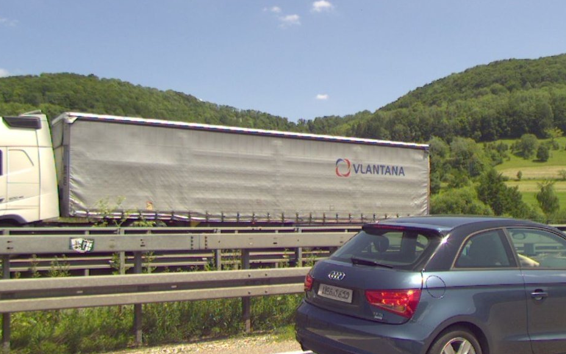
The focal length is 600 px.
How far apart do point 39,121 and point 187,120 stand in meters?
4.27

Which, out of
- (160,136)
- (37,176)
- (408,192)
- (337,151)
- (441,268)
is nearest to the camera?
(441,268)

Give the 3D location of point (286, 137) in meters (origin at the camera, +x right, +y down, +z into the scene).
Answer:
(0.13, -1.30, 20.68)

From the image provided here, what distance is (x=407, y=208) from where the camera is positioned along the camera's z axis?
914 inches

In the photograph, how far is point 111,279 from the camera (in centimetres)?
623

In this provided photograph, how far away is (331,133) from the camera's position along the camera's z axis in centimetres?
2155

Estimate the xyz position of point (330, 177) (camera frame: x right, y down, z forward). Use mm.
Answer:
(1698, 42, 21575)

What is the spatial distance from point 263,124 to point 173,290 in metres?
14.0

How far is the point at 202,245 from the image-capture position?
7276mm

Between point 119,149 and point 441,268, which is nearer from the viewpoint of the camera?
point 441,268

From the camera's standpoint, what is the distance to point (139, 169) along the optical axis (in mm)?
18247

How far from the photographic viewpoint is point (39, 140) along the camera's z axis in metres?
17.0

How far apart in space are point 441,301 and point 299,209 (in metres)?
16.4

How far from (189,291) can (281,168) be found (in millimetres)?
14072

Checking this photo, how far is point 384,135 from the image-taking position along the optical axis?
22.6 m

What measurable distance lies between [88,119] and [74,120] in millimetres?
378

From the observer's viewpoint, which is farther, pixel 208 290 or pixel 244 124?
pixel 244 124

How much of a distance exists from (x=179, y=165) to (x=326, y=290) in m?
15.0

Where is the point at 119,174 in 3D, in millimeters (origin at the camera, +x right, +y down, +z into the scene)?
(-4871, -75, 18015)

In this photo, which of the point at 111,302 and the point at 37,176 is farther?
the point at 37,176

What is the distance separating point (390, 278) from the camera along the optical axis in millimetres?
4377

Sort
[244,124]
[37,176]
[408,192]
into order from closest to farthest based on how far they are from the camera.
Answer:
1. [37,176]
2. [244,124]
3. [408,192]

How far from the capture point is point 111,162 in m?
18.4
